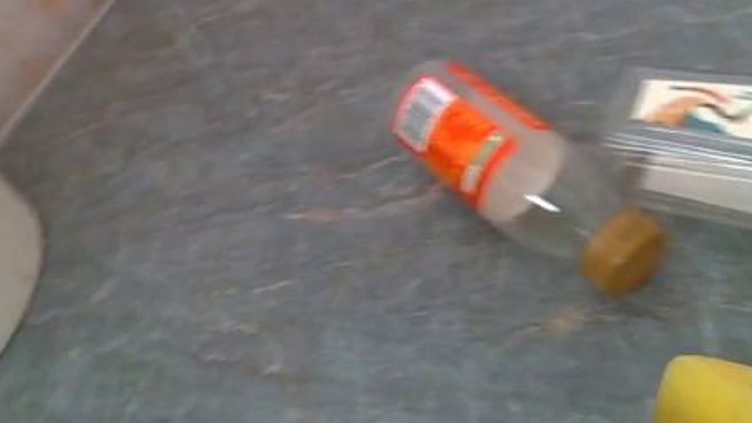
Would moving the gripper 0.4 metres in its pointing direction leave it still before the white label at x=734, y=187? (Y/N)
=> N
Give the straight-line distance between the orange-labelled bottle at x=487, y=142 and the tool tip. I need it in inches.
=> 11.0
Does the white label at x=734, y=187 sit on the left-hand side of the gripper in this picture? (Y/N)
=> N
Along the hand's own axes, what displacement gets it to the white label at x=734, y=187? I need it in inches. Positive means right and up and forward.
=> [7.5, -3.4, 7.7]
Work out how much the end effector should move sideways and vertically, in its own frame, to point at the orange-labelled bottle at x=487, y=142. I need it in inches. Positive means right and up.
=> [3.6, -3.5]
